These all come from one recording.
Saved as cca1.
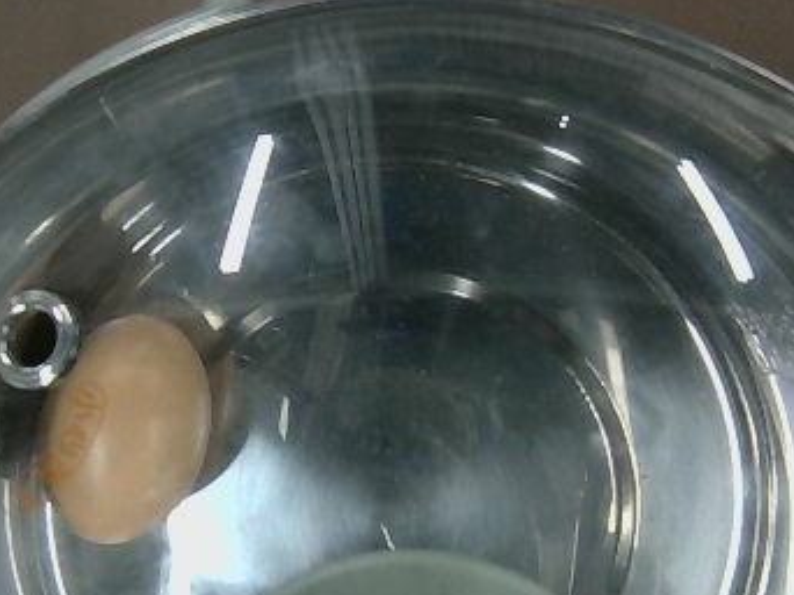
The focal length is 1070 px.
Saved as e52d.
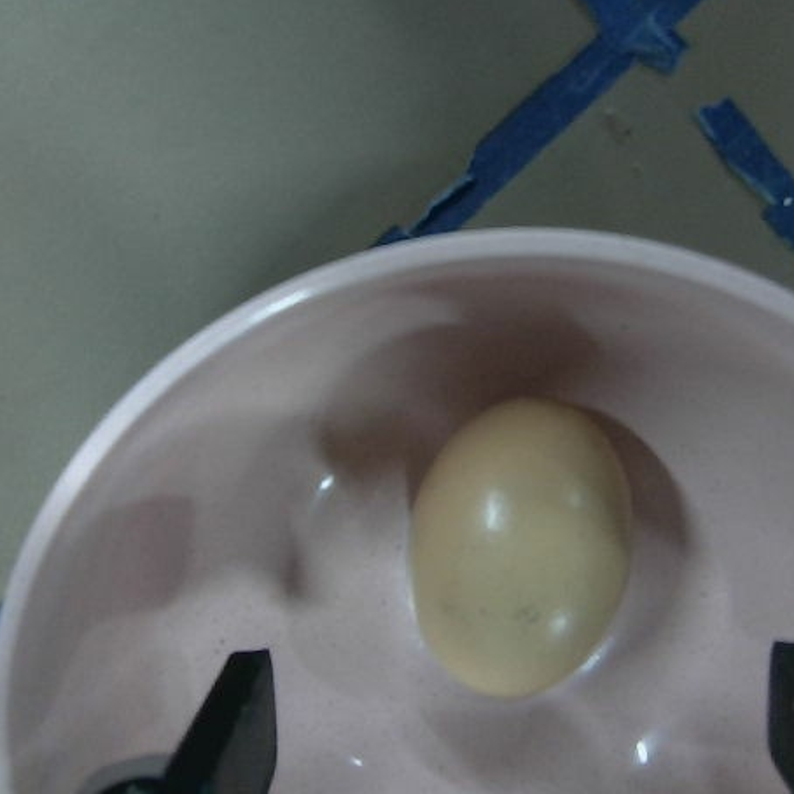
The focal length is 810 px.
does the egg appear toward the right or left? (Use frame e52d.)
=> right
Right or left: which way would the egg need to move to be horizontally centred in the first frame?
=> right
